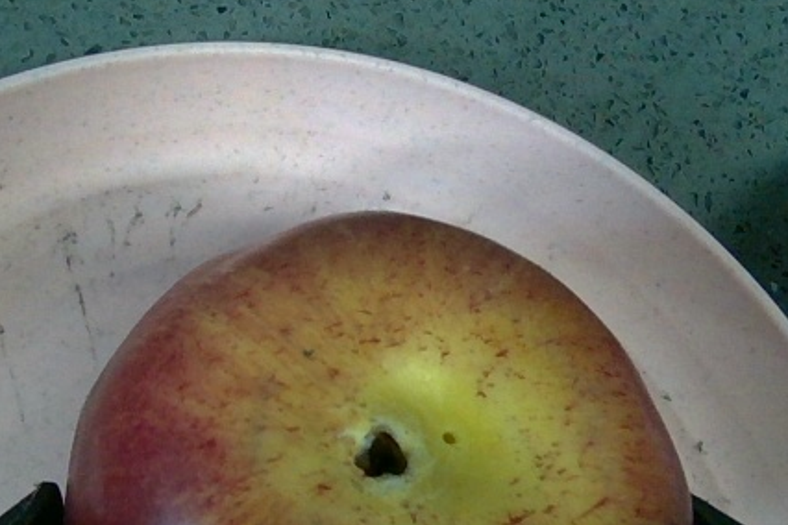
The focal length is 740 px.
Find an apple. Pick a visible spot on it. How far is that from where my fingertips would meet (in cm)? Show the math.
Where the fingertips would meet: at (355, 515), depth ≈ 10.2 cm
Apple: at (380, 501), depth ≈ 7.4 cm
Ahead = object depth - fingertip depth = 7.4 - 10.2 = -2.8 cm
Right of the fingertips ≈ 0.0 cm
Down from the fingertips ≈ -0.7 cm
Straight-line distance = √(ahead² + right² + down²) = √((-2.8)² + 0.0² + (-0.7)²) = 2.9 cm
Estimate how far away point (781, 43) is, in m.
0.190
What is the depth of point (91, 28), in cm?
16.4
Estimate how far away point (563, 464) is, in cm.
7.7
